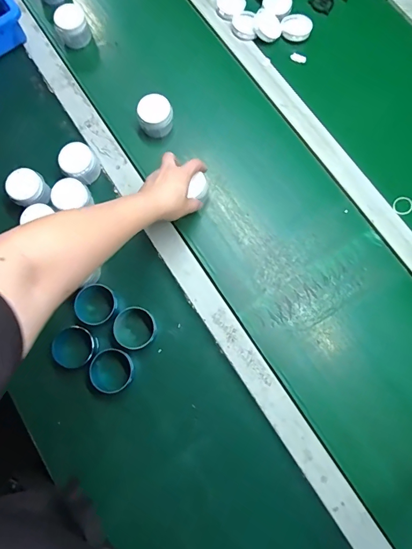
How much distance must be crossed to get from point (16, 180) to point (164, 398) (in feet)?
1.54

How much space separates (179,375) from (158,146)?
0.44 metres

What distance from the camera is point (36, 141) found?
2.535 ft

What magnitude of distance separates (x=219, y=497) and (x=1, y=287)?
1.542ft

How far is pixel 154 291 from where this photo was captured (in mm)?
670

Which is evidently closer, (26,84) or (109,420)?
(109,420)

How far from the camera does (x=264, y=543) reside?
1.894 ft

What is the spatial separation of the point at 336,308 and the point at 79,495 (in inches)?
19.06

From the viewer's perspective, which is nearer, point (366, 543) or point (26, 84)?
point (366, 543)

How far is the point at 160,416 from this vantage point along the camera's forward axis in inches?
24.57

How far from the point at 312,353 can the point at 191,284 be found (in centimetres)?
24.1

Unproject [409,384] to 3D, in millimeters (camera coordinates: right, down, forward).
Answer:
(342, 186, 628)

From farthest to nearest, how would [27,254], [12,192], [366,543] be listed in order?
[12,192], [366,543], [27,254]

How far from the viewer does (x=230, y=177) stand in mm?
724

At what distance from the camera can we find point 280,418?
1.996 feet

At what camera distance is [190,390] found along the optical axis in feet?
2.06

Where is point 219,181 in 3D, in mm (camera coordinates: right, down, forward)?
(25, -180, 722)

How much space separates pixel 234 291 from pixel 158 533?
1.293ft

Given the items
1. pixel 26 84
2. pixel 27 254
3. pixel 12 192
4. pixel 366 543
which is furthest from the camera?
pixel 26 84

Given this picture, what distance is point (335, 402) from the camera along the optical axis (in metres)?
0.63

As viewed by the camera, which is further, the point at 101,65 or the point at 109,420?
the point at 101,65

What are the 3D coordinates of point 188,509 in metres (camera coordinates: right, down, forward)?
(-0.028, 0.360, 0.572)

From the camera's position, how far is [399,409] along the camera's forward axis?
24.75 inches
